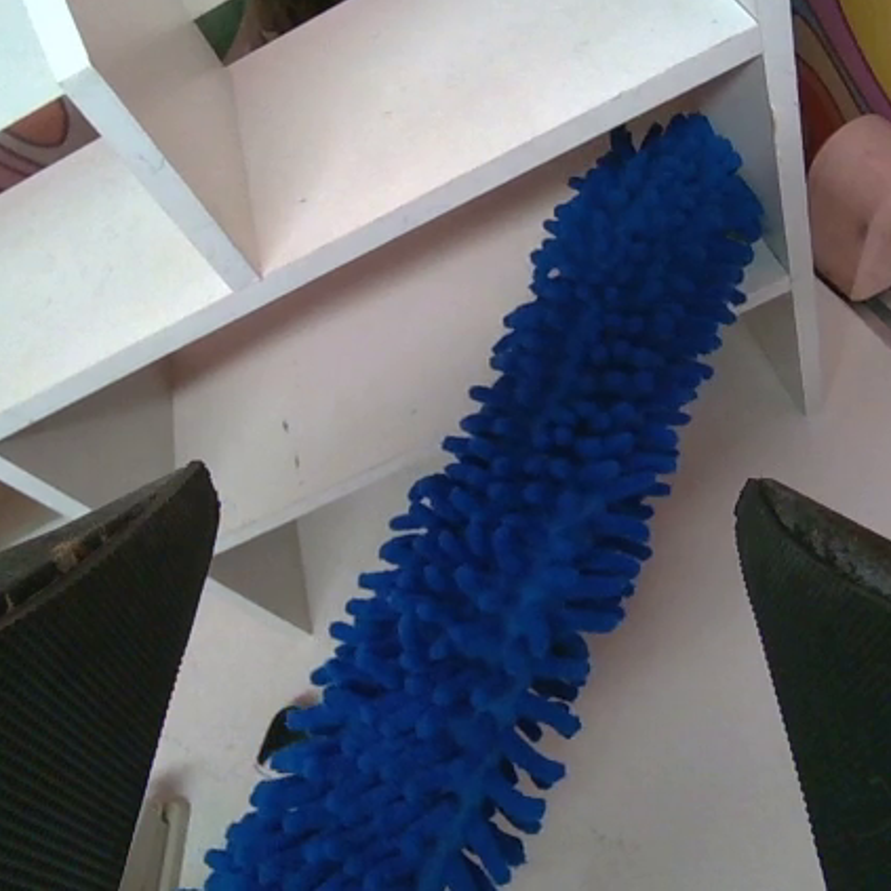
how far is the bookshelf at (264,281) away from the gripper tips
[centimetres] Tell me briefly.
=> The bookshelf at (264,281) lies roughly 16.5 centimetres from the fingertips.
